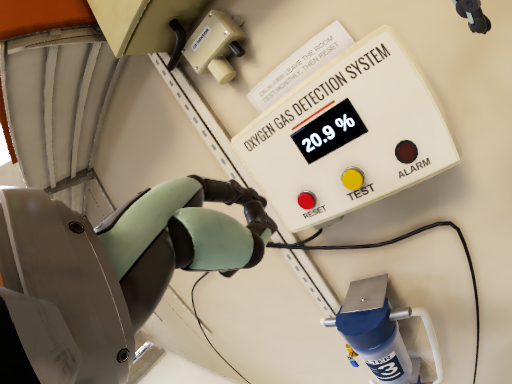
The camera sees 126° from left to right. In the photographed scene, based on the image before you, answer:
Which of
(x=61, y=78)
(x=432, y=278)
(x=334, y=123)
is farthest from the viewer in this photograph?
(x=61, y=78)

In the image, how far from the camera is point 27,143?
0.516m

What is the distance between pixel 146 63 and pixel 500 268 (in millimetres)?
1027

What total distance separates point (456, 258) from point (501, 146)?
24.3cm

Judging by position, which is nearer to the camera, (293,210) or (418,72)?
(418,72)

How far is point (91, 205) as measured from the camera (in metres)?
1.383

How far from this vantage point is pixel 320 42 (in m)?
0.320

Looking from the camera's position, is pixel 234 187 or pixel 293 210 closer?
pixel 234 187

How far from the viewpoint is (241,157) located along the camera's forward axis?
1.276 feet

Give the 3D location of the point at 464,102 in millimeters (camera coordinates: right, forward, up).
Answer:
(328, 241, 141)

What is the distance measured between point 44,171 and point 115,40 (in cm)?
80.0

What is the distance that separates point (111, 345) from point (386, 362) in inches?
22.83

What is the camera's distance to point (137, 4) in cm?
27.5

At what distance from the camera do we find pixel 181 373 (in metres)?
2.239

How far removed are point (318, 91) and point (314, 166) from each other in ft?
0.352

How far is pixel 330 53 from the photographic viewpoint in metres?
0.322

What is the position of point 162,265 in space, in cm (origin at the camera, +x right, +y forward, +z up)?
(-2.7, 6.2, -2.2)

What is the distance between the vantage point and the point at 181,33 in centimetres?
37.0

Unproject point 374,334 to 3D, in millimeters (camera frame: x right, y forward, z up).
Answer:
(226, 345, -272)

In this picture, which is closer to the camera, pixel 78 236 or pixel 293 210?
pixel 78 236

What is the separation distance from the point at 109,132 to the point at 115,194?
346mm

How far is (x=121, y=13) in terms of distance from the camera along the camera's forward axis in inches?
11.82

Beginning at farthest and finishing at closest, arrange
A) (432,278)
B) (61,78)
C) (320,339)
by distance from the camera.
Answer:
(320,339)
(61,78)
(432,278)
